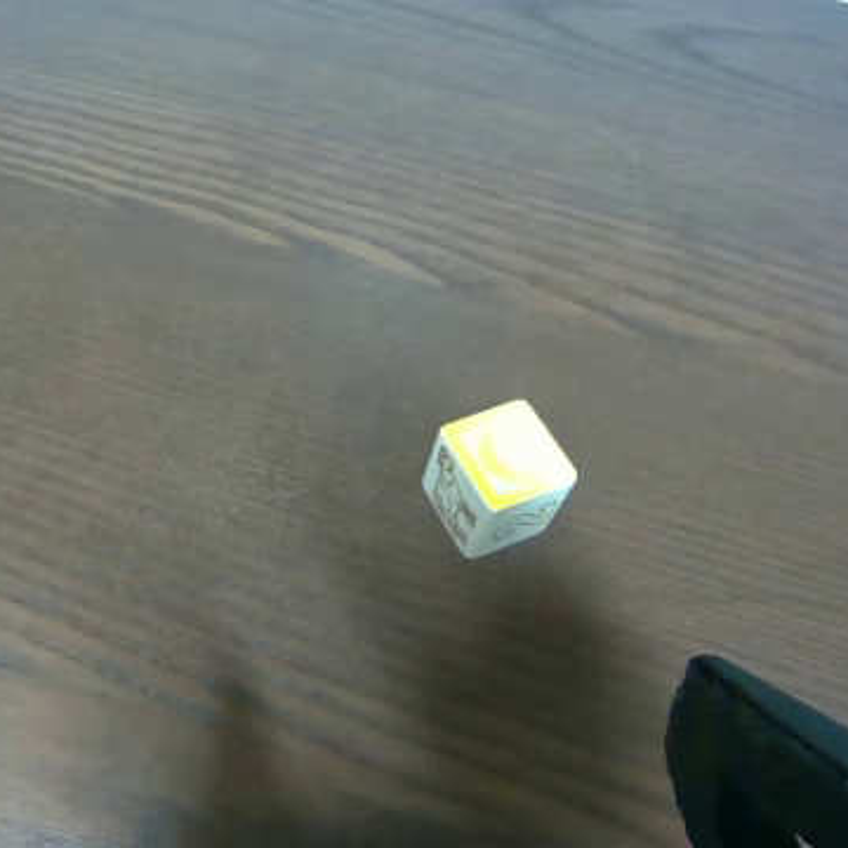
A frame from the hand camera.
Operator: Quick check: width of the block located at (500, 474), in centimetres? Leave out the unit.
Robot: 4.0
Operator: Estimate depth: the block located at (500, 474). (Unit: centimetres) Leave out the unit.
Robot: 20.8
